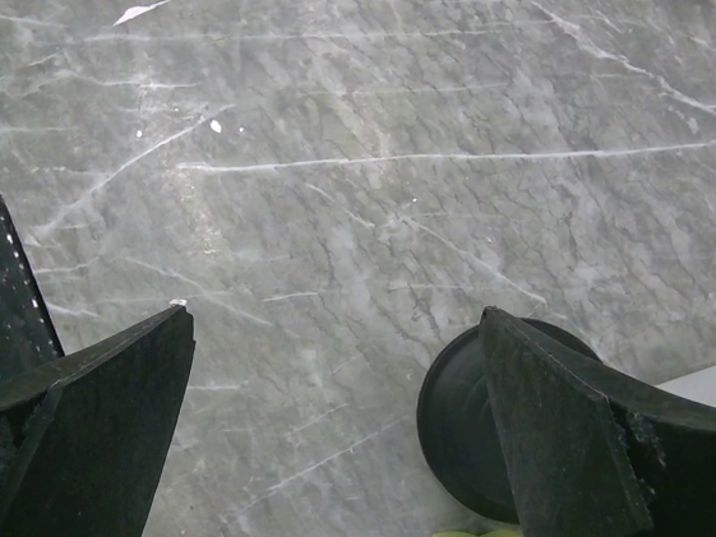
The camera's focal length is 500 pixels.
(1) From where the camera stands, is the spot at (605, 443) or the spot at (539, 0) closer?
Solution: spot at (605, 443)
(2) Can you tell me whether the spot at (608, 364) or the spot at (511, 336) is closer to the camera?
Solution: spot at (511, 336)
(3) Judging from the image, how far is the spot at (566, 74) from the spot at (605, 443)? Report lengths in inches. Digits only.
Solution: 10.5
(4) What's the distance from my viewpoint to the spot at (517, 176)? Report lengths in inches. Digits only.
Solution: 11.3
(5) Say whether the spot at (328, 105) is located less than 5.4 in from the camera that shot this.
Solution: No
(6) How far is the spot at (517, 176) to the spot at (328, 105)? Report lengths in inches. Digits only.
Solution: 4.6
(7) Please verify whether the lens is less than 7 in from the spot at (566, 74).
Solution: No
